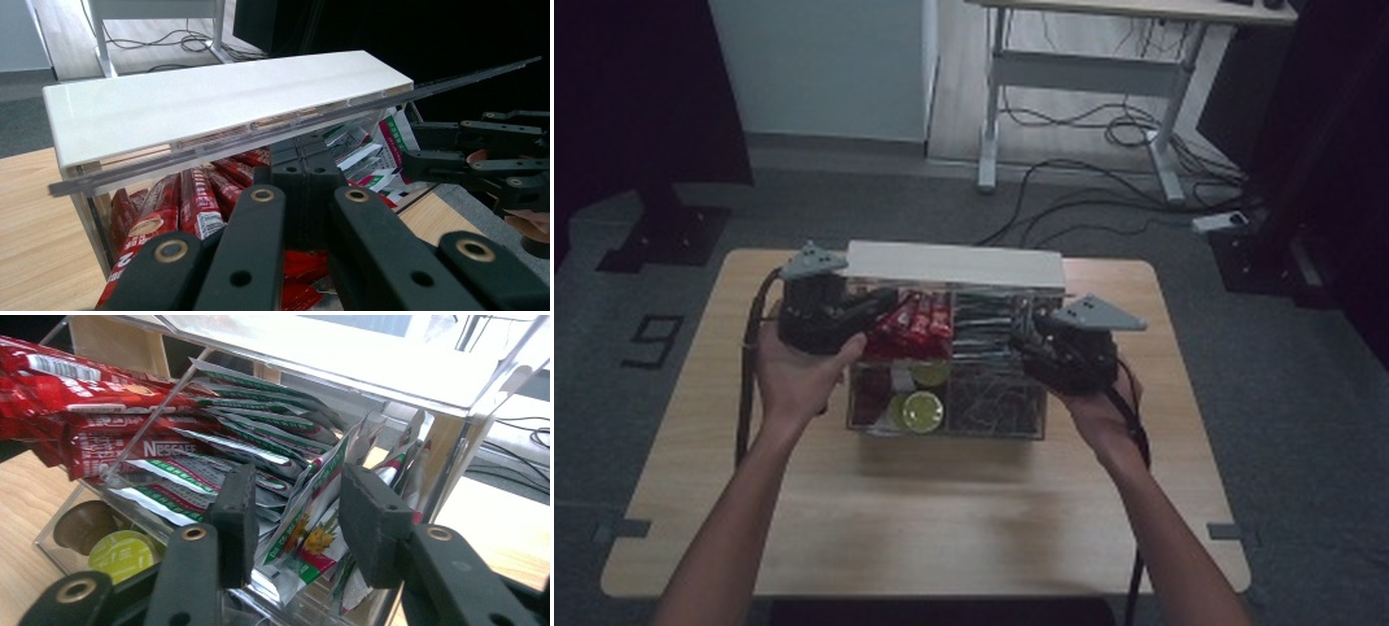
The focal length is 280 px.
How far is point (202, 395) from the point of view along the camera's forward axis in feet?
0.519

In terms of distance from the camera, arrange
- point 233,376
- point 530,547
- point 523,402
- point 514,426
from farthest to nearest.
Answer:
point 523,402
point 514,426
point 530,547
point 233,376

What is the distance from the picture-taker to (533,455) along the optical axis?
1516 mm

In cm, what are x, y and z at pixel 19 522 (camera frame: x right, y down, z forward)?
(-32.4, 6.8, 35.7)

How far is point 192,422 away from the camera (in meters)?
0.163

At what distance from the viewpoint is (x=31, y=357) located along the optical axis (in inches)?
5.40

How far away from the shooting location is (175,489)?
0.462 ft

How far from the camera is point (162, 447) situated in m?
0.152

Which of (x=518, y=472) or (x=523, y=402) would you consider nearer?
(x=518, y=472)

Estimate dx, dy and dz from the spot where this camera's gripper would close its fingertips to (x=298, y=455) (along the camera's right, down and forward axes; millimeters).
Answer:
(3, -14, 24)

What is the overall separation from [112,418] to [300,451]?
3.47 inches

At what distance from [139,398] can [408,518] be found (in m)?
0.128

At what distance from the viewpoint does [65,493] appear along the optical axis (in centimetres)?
39.6

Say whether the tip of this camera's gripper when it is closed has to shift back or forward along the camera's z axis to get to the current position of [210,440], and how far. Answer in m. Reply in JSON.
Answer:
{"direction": "forward", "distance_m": 0.030}

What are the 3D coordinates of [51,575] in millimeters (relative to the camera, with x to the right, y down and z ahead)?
(-245, 117, 307)

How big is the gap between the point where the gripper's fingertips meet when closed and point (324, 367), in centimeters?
5.4

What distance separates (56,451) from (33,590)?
258 mm

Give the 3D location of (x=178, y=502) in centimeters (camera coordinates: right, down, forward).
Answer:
(-4.5, 1.5, 13.1)

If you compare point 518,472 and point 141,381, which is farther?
point 518,472

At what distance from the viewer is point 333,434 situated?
14.4cm

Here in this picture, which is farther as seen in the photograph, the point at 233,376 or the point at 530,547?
the point at 530,547

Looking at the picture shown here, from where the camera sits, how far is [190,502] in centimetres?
12.9

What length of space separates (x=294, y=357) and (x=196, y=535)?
0.096m

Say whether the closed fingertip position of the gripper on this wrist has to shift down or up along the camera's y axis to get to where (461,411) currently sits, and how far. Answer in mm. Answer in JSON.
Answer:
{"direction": "up", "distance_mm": 26}

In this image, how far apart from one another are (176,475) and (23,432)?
3.19 inches

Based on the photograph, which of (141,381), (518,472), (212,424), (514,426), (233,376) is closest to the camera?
(233,376)
